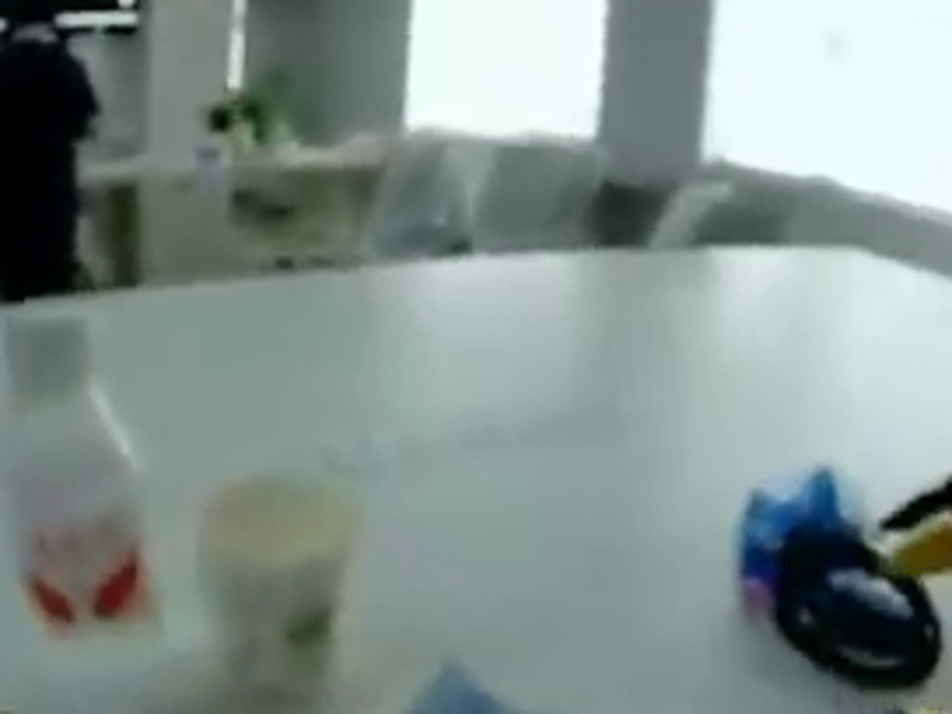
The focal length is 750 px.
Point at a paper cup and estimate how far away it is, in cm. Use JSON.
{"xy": [271, 533], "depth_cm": 29.7}
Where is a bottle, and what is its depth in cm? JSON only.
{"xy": [71, 463], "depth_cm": 22.7}
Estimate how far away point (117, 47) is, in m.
5.106
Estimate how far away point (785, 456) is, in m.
0.568
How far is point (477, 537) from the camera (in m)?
0.440
